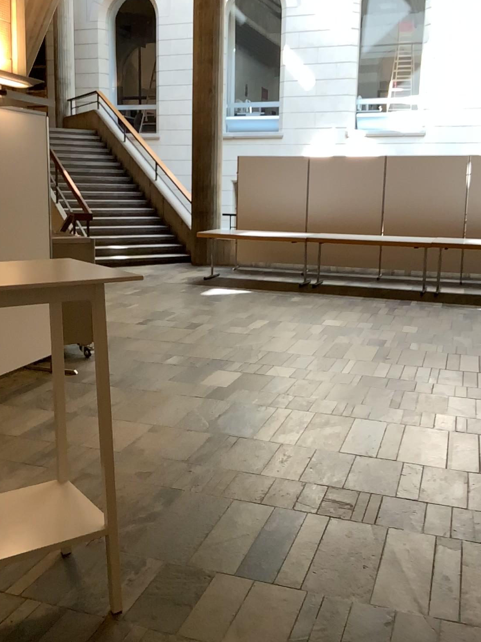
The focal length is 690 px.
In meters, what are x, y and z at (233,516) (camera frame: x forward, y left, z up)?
(3.18, 0.03, -0.88)

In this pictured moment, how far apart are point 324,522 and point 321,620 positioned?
2.32ft

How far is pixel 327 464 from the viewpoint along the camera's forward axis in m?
3.77

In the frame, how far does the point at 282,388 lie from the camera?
16.2 feet

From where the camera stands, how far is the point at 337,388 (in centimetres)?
498

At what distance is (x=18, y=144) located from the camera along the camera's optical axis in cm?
476

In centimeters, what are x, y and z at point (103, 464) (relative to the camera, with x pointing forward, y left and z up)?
(263, 52, -54)

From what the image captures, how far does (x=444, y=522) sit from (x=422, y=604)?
26.2 inches

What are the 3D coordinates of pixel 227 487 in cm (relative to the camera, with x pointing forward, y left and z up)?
(347, 7, -81)

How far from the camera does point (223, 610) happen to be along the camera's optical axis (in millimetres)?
2481

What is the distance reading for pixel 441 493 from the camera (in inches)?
135

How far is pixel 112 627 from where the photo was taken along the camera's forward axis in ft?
7.77

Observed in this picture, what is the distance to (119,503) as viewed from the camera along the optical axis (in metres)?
3.27

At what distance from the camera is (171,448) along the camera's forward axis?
392 cm
